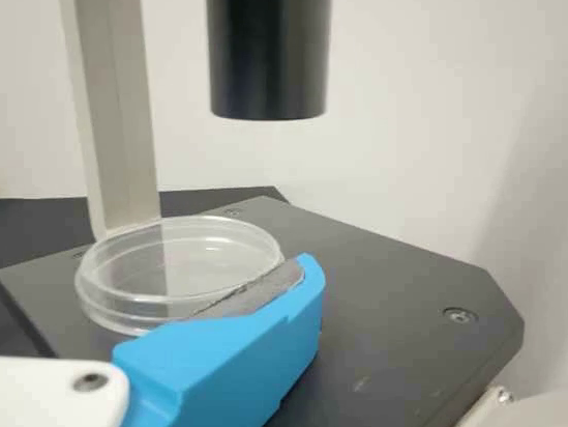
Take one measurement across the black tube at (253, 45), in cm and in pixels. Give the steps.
True size: about 4.2 cm
Endpoints: (208, 45), (328, 45)
Apparent size = 328 - 208 = 120 px
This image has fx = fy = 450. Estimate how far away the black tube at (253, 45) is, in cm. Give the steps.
Distance from the camera = focal length * true size / apparent size = 450 * 4.2 / 120 = 15.8 cm
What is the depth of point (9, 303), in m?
0.197
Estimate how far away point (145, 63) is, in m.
0.268
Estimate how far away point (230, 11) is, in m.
0.151
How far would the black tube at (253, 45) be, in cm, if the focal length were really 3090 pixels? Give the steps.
Distance from the camera = focal length * true size / apparent size = 3090 * 4.2 / 120 = 108.2 cm
